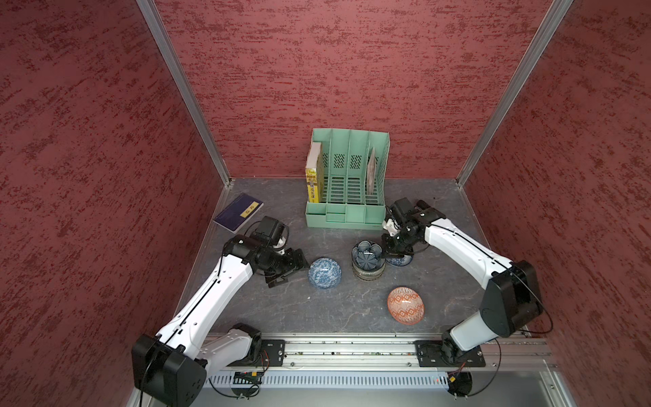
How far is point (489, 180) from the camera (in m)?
1.058
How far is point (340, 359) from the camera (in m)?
0.753
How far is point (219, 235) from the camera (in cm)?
103.1
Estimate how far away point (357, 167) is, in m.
1.208
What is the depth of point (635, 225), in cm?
54.7
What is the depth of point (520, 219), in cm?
88.3
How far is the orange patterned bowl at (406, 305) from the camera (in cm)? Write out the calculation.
Physical size ≈ 11.2 cm
Endpoints: (394, 317), (417, 293)
Size in pixels = √((417 − 394)² + (317 − 293)²) = 33 px
Focal length ≈ 250 px
Depth = focal length × physical size / size in pixels = 250 × 11.2 / 33 = 84.8 cm
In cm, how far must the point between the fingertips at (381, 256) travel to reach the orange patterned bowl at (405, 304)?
18.2
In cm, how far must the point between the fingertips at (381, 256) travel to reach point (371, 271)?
6.6
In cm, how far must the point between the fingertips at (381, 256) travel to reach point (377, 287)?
13.4
